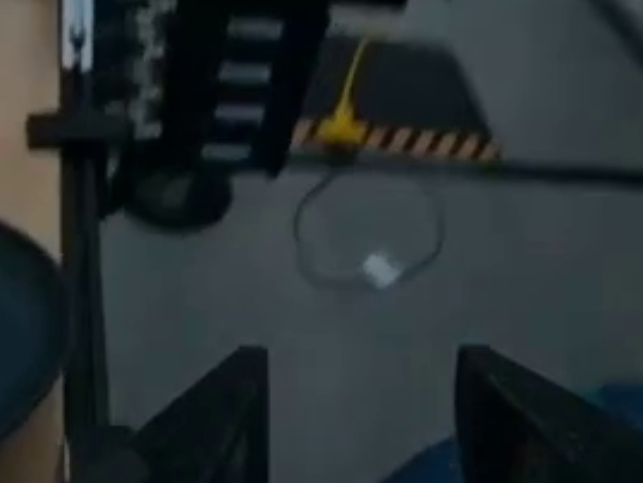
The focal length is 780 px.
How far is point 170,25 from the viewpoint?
0.616m

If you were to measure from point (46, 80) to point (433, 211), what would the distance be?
1245 millimetres

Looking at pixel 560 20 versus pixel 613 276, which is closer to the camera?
pixel 613 276

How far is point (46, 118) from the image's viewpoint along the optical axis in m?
0.471

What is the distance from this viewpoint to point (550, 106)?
2.055 metres

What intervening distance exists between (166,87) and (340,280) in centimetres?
86.0

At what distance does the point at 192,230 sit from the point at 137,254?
120 millimetres

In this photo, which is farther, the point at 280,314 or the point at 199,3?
the point at 280,314

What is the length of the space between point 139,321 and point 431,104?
0.910 m

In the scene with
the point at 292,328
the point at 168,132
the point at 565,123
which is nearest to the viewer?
the point at 168,132

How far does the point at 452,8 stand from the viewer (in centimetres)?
227.2

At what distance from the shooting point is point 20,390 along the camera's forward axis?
0.323 m

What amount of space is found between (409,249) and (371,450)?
18.43 inches

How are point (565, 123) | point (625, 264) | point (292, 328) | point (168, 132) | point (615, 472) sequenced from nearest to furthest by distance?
point (615, 472), point (168, 132), point (292, 328), point (625, 264), point (565, 123)

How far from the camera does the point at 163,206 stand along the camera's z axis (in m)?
1.465

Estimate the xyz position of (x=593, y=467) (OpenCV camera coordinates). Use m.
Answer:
(0.024, 0.020, 0.070)

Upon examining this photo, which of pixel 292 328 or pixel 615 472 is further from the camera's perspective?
pixel 292 328

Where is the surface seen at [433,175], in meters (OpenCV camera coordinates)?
(0.252, -0.148, 1.759)

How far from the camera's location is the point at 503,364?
0.319 feet

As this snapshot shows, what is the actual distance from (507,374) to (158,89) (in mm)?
605

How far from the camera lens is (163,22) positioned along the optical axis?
2.011ft

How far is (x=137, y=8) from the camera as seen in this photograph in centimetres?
59.2

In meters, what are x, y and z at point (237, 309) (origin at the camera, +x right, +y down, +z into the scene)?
(-0.149, 0.121, 1.370)
